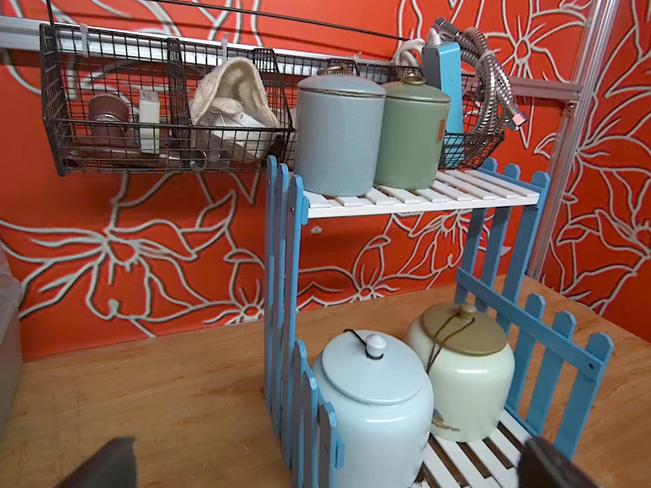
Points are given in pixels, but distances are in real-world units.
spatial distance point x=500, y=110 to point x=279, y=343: 40.4 cm.
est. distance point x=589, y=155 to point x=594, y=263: 22.1 cm.
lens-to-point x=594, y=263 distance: 85.3 cm.
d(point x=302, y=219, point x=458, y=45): 34.5 cm.
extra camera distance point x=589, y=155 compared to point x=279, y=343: 43.3 cm.
